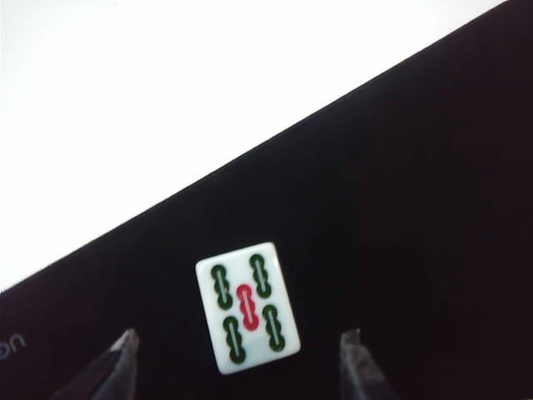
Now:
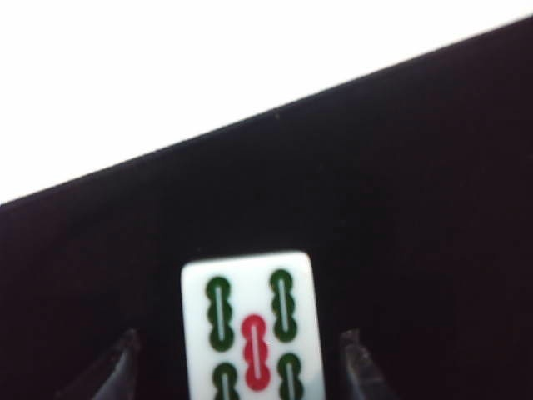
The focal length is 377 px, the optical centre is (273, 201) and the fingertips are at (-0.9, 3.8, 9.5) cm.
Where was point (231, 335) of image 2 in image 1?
[230, 299]
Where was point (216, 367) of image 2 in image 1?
[224, 319]
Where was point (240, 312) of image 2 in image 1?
[234, 284]
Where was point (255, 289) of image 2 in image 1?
[241, 269]
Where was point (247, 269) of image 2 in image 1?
[235, 258]
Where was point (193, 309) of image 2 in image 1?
[205, 286]
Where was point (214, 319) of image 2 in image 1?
[218, 290]
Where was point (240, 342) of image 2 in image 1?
[236, 302]
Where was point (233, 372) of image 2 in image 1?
[235, 321]
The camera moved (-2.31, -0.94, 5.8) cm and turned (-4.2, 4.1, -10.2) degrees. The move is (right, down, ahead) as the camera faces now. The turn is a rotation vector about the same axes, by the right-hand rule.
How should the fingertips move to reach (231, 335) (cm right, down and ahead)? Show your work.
Same point in image 1: (230, 299)
Lens distortion: small
Corrected for the turn = (230, 299) rotated by (4.2, -4.1, 10.2) degrees = (189, 260)
Shift in y = 260 − 335 = -75 px
Pixels from centre = 260 − 201 = 59 px
Depth = (focal length × move down − pixels from centre × move ahead) / shift = (377 × (-0.94) − 59 × 5.8) / (-75) = (-354.38 − 342.2) / (-75) = -696.58 / (-75) = 9.3 cm
Right of the camera = (x − centre x) × depth / focal length = (231 − 273) × 9.3 / 377 = -1.0 cm
Down from the camera = (y − centre y) × depth / focal length = (335 − 201) × 9.3 / 377 = 3.3 cm
From the fingertips = (right, down, depth) − fingertips = (-1.0, 3.3, 9.3) − (-0.9, 3.8, 9.5) = (-0.1, -0.5, -0.2) cm
If I closed now, would that point be between the fingertips? yes
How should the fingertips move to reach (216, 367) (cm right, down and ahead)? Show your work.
Same point in image 1: (224, 319)
Lens distortion: small
Corrected for the turn = (224, 319) rotated by (4.2, -4.1, 10.2) degrees = (180, 278)
Shift in y = 278 − 367 = -89 px
Pixels from centre = 278 − 201 = 77 px
Depth = (focal length × move down − pixels from centre × move ahead) / shift = (377 × (-0.94) − 77 × 5.8) / (-89) = (-354.38 − 446.6) / (-89) = -800.98 / (-89) = 9.0 cm
Right of the camera = (x − centre x) × depth / focal length = (216 − 273) × 9.0 / 377 = -1.4 cm
Down from the camera = (y − centre y) × depth / focal length = (367 − 201) × 9.0 / 377 = 4.0 cm
From the fingertips = (right, down, depth) − fingertips = (-1.4, 4.0, 9.0) − (-0.9, 3.8, 9.5) = (-0.5, 0.2, -0.5) cm
If I closed now, would that point be between the fingertips? yes
